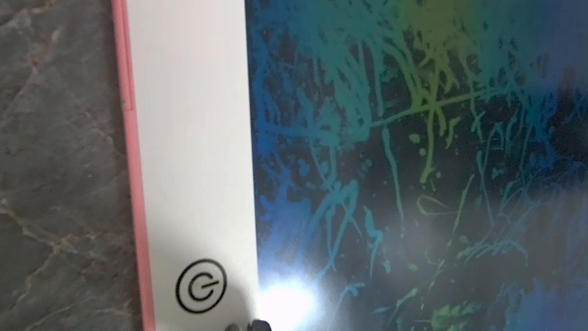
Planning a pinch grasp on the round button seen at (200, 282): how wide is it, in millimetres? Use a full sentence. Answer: The real-world width of the round button seen at (200, 282) is close to 12 millimetres.
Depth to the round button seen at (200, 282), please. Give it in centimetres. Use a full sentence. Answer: In this image, the depth of the round button seen at (200, 282) is roughly 9.2 centimetres.
